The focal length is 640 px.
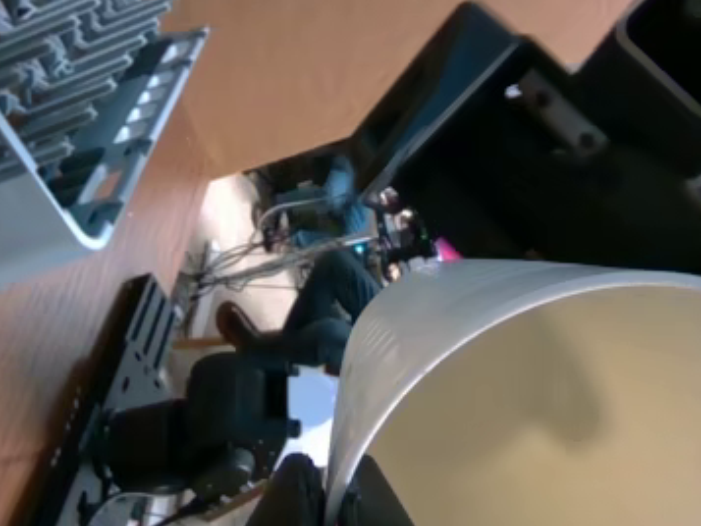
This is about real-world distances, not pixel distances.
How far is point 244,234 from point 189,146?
95.42 inches

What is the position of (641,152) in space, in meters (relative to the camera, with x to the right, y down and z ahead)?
(0.089, -0.034, 0.200)

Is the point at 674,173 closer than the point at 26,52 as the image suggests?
Yes

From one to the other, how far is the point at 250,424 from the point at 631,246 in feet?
0.971

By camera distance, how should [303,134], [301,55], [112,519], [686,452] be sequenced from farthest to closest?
[303,134] → [301,55] → [112,519] → [686,452]

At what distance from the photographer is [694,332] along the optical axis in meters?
0.109

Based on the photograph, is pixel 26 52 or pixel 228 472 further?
pixel 26 52

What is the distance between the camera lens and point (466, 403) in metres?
0.140

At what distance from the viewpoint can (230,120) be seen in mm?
916

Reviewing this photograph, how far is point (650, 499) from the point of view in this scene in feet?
0.395

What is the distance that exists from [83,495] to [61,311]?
147mm

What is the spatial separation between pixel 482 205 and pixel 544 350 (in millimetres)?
94

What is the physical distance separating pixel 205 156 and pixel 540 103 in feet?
2.557

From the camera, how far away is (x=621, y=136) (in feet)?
0.663

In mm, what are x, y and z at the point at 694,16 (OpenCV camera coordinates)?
(93, -67, 176)

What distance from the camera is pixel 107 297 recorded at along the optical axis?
57.5cm

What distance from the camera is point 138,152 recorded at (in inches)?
19.89

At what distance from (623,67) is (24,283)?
1.422ft

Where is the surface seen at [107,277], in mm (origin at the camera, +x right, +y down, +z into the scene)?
(-228, 14, 584)

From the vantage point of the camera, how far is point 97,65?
57.9cm

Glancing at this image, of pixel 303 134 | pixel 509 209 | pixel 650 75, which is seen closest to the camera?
pixel 650 75

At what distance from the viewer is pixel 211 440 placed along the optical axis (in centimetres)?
42.7

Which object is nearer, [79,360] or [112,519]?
[112,519]
